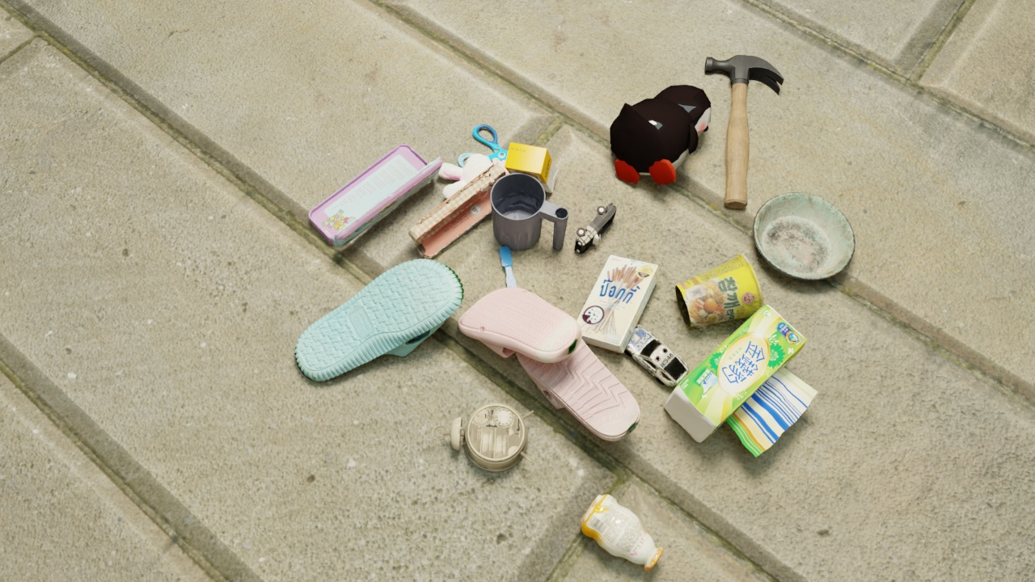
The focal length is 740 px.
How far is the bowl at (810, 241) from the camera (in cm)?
117.5
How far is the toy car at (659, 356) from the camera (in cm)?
109.3
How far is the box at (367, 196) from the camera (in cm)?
119.7
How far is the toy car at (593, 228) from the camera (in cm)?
118.2
